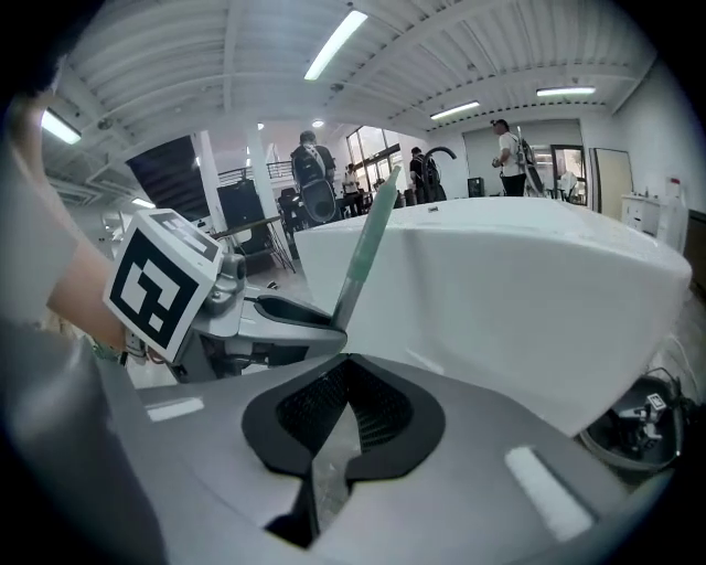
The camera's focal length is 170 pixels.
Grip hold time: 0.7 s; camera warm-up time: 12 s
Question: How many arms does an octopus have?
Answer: An octopus has eight arms.

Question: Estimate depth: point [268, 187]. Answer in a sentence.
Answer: From the look of it, point [268, 187] is 226.0cm from the camera.

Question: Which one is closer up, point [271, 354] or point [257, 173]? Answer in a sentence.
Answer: In the depth comparison of point [271, 354] and point [257, 173], the closer one is point [271, 354].

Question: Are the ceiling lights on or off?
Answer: The ceiling lights are on.

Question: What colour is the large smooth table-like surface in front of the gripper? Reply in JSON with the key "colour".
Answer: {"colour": "white"}

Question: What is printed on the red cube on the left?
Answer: The cube is white, with black square markers.

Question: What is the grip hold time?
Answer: The grip hold time is 0.7 s.

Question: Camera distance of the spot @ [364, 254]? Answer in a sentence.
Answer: Looking through the camera, the spot @ [364, 254] is about 14.9cm away.

